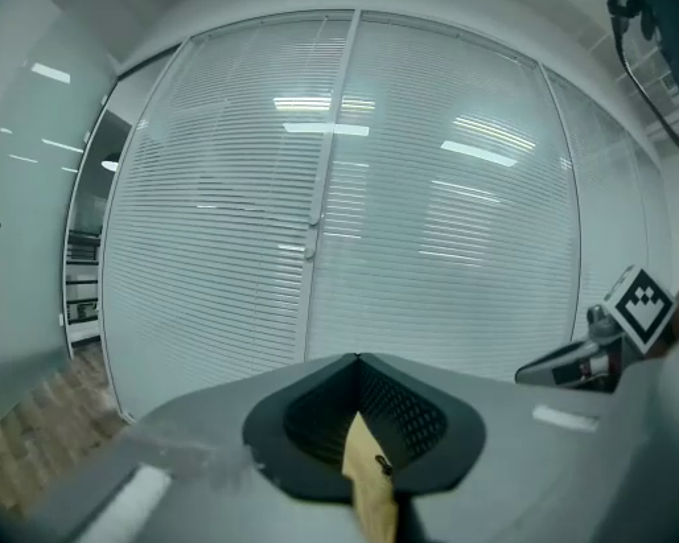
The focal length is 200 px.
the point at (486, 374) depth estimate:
0.55 metres
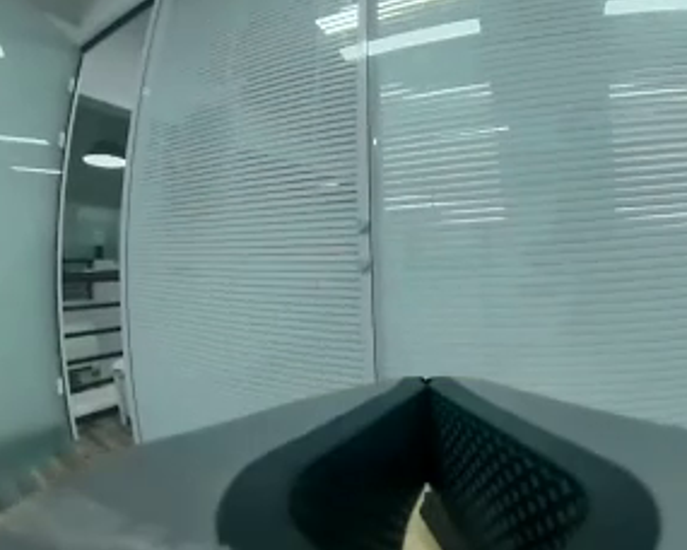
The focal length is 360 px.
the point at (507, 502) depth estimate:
0.07 metres
